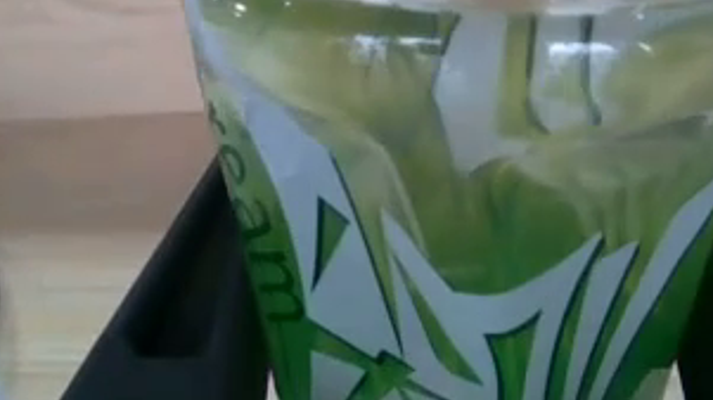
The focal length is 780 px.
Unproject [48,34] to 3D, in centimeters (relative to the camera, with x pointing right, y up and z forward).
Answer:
(-19.6, 10.6, 50.1)

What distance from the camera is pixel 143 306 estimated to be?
88 mm

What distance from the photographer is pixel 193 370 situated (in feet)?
0.267

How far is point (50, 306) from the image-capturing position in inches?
13.94

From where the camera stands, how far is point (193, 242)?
0.319 ft

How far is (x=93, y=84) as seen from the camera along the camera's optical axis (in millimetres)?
515

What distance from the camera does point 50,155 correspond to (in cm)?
48.4

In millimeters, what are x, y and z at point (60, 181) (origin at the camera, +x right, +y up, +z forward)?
(-168, 11, 454)

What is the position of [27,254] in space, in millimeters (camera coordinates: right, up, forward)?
(-161, -26, 393)

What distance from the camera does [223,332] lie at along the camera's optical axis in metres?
0.086

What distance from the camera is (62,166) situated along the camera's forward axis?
0.468 m

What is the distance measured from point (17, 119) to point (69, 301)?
0.779 feet

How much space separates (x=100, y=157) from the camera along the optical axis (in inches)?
18.47
